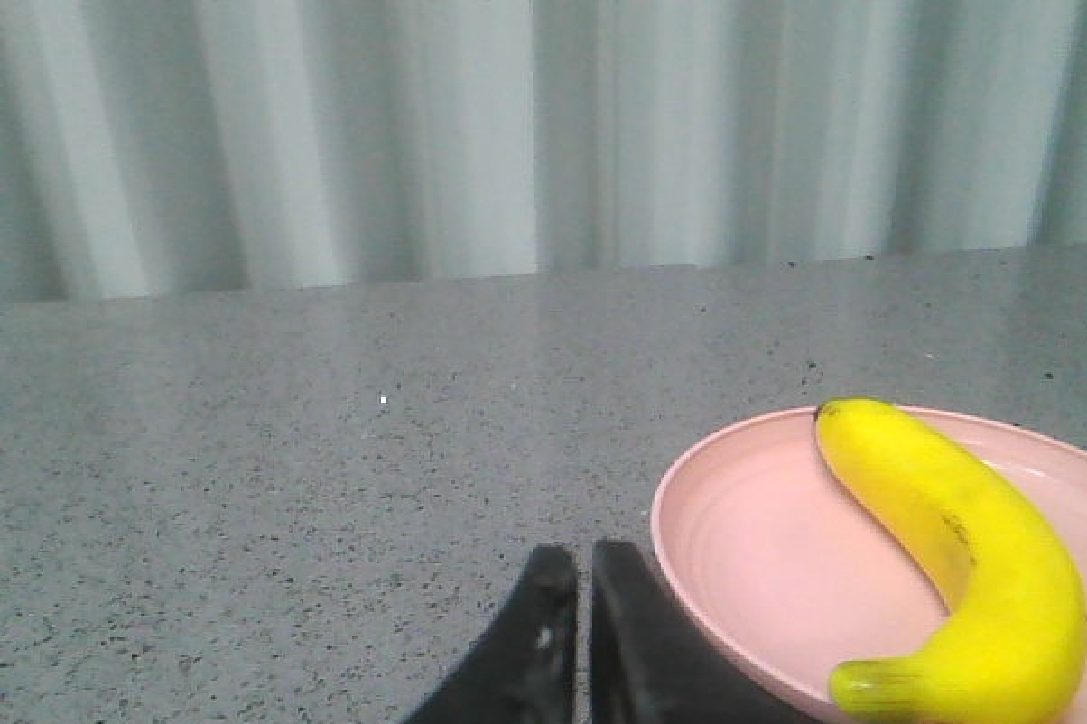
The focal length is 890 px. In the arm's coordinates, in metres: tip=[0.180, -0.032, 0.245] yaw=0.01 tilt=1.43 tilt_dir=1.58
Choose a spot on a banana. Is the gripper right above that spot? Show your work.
Banana: pixel (966, 562)
Going straight down, the gripper lands: below the picture
Gap right in the picture ~ 0.133 m
Gap up in the picture ~ 0.146 m
Picture right, in the arm's axes = (cos(yaw), sin(yaw)) = (cos(0.01), sin(0.01)) = (1.000, 0.010)
Picture up, in the arm's axes = (-sin(yaw), cos(yaw)) = (-0.010, 1.000)
Move = gap right * picture right + gap up * picture up = 0.133 * (1.000, 0.010) + 0.146 * (-0.010, 1.000) = (0.132, 0.147) m
New position = tip + move = (0.180, -0.032) + (0.132, 0.147) = (0.312, 0.115) m
Length of the move = sqrt(0.132**2 + 0.147**2) = 0.198 m
Lined up (within 0.02 m)? 0.198 >= 0.02, so no
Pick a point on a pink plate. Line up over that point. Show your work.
Pink plate: pixel (757, 562)
Going straight down, the gripper lands: below the picture
Gap right in the picture ~ 0.079 m
Gap up in the picture ~ 0.191 m
Picture right, in the arm's axes = (cos(yaw), sin(yaw)) = (cos(0.01), sin(0.01)) = (1.000, 0.010)
Picture up, in the arm's axes = (-sin(yaw), cos(yaw)) = (-0.010, 1.000)
Move = gap right * picture right + gap up * picture up = 0.079 * (1.000, 0.010) + 0.191 * (-0.010, 1.000) = (0.077, 0.192) m
New position = tip + move = (0.180, -0.032) + (0.077, 0.192) = (0.257, 0.160) m
Length of the move = sqrt(0.077**2 + 0.192**2) = 0.207 m
Lined up before moving (within 0.02 m)? 0.207 >= 0.02, so no
